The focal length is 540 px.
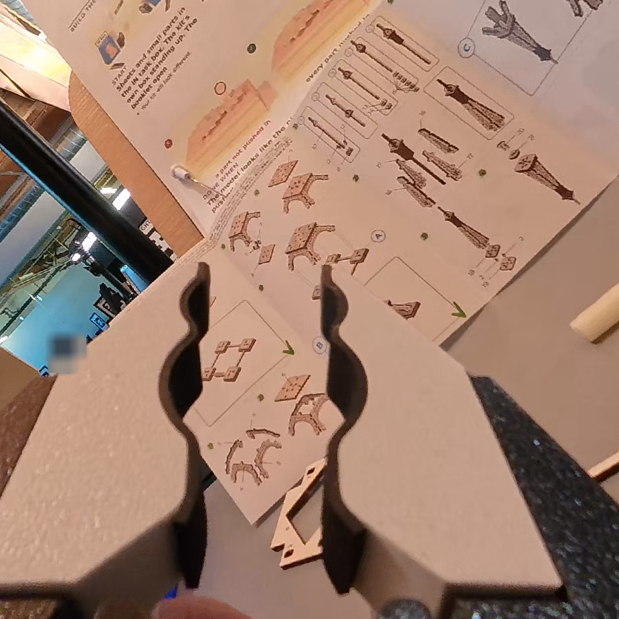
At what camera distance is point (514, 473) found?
79 mm

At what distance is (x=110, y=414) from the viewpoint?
0.08 meters

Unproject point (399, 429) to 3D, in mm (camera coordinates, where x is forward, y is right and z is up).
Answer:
(85, 14, -19)

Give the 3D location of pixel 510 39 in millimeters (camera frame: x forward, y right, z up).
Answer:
(287, 100, 136)

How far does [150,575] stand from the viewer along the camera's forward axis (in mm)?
66

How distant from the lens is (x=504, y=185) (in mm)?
292

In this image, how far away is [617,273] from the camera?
0.23 metres

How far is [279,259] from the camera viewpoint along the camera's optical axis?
32.7cm

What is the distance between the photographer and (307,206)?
12.79 inches

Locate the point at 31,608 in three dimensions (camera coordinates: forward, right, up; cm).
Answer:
(5.7, -3.2, -3.4)

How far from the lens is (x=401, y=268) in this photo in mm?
301

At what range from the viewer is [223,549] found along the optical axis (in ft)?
0.99
